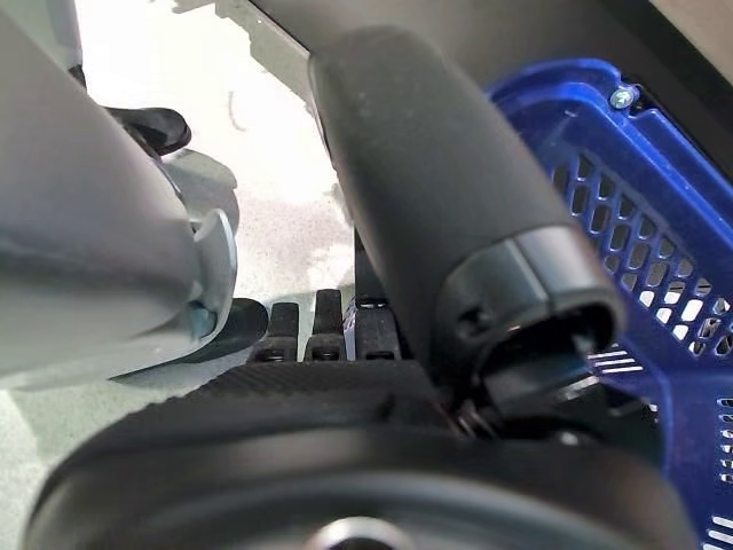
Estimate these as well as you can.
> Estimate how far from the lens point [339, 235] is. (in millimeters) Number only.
501
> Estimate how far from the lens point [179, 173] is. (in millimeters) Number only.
471
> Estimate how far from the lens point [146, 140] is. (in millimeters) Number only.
428
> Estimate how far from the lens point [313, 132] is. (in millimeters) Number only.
533
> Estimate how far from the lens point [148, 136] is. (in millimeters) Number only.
432
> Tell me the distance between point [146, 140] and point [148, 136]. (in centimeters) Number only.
0.6
